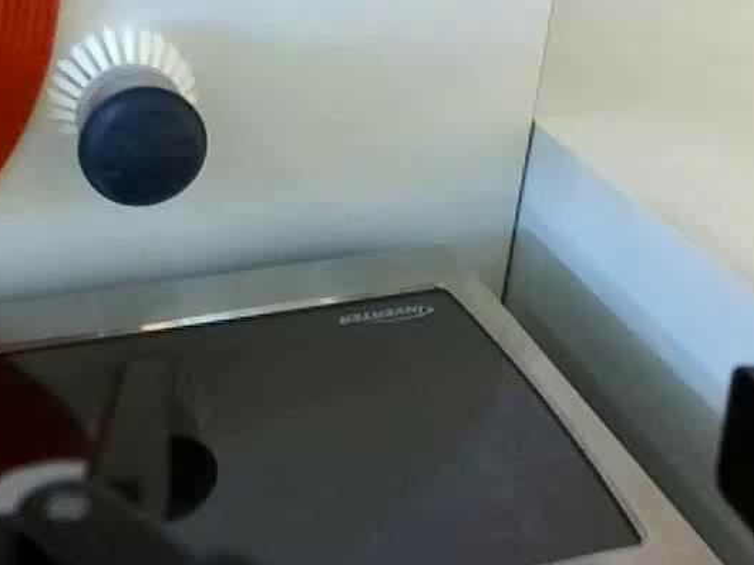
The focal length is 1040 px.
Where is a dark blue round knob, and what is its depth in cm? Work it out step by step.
Position in the image: (141, 148)
Opposite edges: (78, 146), (206, 146)
Size in the image = 206 - 78 = 128 px
Physical size ≈ 5.7 cm
Distance = focal length · physical size / size in the image = 1040 · 5.7 / 128 = 46.3 cm
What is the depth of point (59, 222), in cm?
55.2
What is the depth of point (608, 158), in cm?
56.1
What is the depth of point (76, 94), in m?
0.514
